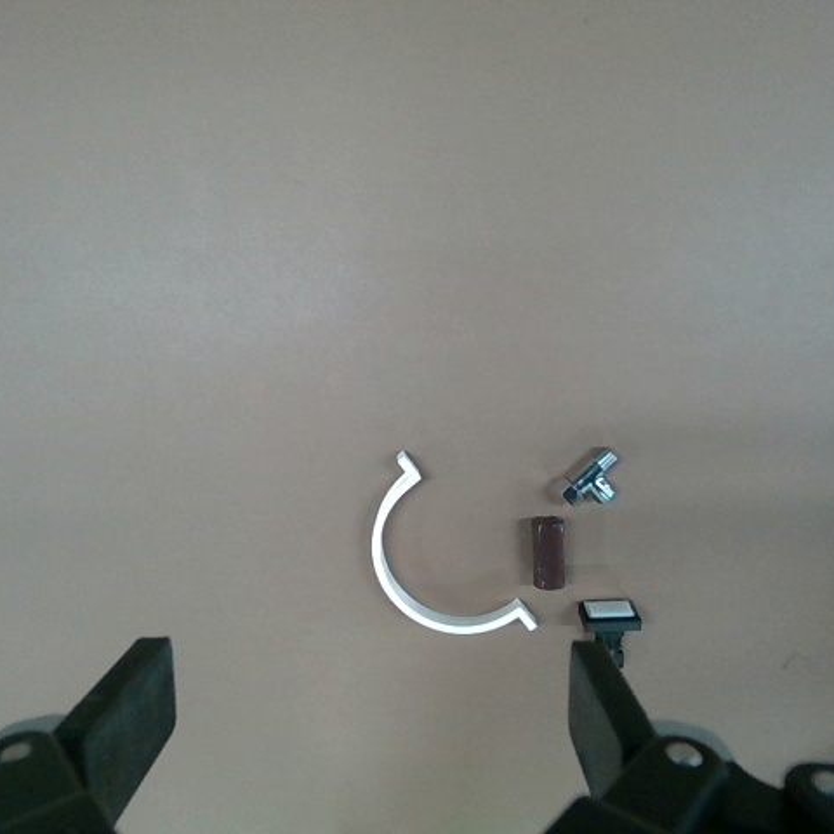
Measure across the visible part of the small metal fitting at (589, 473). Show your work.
Actual size ≈ 4.6 cm
Edge pixels: (587, 501), (592, 450)
Apparent size = √((592 − 587)² + (501 − 450)²) = 51 px
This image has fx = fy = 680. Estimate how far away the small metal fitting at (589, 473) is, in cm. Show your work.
Depth = focal length × actual size / apparent size = 680 × 4.6 / 51 = 61.3 cm
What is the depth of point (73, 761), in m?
0.114
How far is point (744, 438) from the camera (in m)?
0.605
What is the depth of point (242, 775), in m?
0.665
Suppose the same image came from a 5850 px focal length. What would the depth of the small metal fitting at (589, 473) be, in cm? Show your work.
Depth = focal length × actual size / apparent size = 5850 × 4.6 / 51 = 527.6 cm
